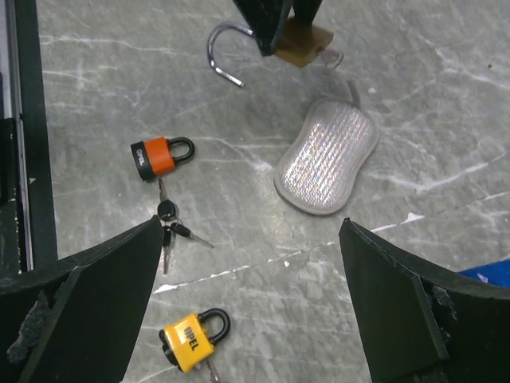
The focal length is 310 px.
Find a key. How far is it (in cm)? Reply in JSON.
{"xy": [179, 229], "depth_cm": 35.9}
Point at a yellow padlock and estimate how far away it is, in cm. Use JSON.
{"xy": [186, 343], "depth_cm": 31.0}
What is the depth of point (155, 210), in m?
0.38
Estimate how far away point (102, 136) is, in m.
0.41
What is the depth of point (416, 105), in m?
0.42
